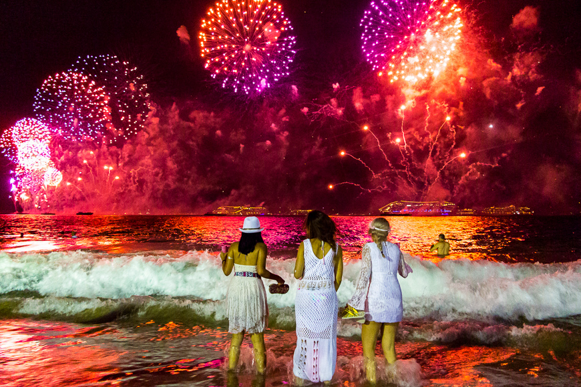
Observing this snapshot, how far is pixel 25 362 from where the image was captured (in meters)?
5.61

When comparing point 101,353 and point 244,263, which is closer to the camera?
point 244,263

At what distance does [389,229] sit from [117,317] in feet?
23.6

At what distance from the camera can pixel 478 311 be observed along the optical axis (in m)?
8.59

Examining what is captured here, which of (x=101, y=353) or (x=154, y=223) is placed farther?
(x=154, y=223)

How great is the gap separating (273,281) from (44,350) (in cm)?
600

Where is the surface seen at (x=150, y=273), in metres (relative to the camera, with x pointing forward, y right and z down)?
(11.33, -4.60, 2.62)

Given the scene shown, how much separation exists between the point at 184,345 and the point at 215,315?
6.45 ft

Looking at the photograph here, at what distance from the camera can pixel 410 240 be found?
124 ft

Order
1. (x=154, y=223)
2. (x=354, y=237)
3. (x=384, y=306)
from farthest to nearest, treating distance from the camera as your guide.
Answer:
1. (x=154, y=223)
2. (x=354, y=237)
3. (x=384, y=306)

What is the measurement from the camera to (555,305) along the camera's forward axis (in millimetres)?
8750

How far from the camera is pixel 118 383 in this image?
4.81 m

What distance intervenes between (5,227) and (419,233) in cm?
7281

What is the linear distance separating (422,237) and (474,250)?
54.2 ft

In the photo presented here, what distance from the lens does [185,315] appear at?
8.45 m

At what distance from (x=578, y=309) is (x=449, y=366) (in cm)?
578

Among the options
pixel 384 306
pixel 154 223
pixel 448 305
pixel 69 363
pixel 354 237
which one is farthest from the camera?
pixel 154 223

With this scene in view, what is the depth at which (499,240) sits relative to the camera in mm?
36281

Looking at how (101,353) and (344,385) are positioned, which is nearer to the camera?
(344,385)

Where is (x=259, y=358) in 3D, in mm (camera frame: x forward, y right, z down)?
(4820, -434, 2310)

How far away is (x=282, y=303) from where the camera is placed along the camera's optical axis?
9.04 metres

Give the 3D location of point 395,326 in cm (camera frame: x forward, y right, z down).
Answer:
(447, 136, 173)

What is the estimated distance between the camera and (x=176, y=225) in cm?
7406
